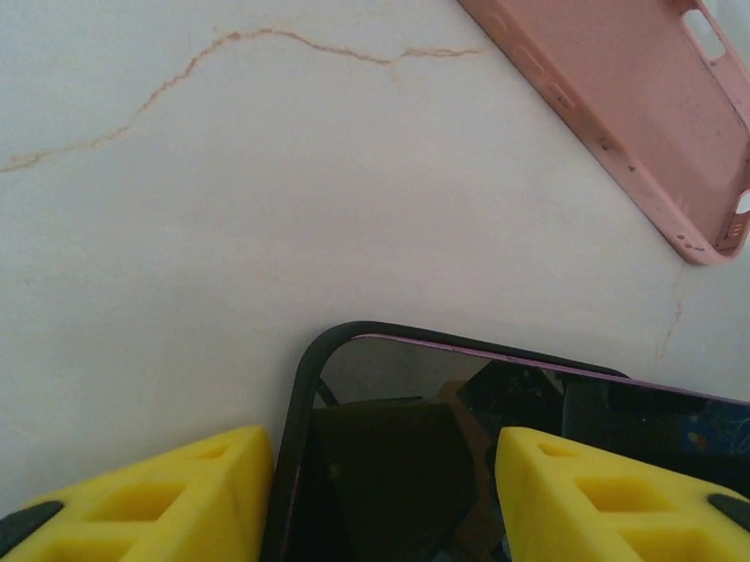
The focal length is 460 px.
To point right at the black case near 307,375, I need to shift 1.5 cm left and 1.6 cm up.
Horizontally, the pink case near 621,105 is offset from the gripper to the right.
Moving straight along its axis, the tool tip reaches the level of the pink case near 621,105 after 9.2 cm.
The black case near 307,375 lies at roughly 9.0 cm from the camera.
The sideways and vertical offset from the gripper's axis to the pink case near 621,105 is 7.9 cm right and 5.9 cm up.
